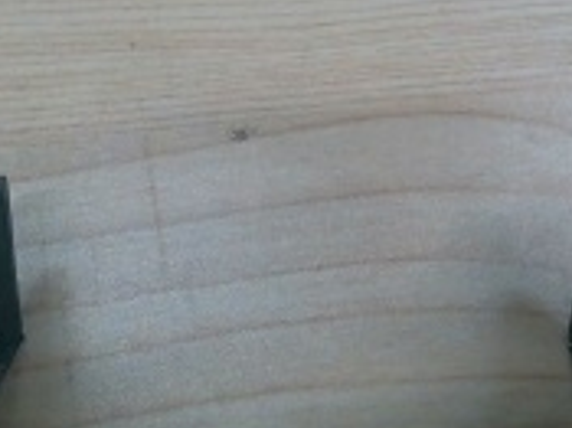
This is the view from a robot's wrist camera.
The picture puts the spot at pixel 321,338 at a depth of 10.3 cm.
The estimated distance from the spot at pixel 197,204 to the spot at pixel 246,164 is 1.0 cm.
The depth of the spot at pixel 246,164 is 11.4 cm.
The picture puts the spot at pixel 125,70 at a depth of 12.0 cm.
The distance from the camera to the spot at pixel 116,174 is 11.2 cm.
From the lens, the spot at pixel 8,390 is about 9.6 cm away.
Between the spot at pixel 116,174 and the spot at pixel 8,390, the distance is 3.6 cm.
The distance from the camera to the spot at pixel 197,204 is 11.1 cm.
